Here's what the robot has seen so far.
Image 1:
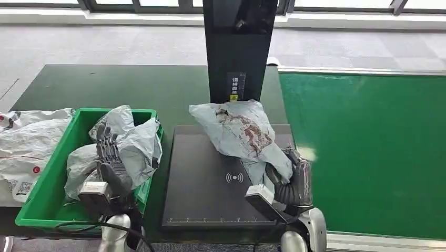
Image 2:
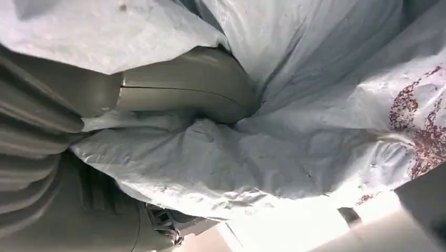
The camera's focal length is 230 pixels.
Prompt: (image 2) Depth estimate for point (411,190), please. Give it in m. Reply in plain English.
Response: The depth is 0.242 meters.

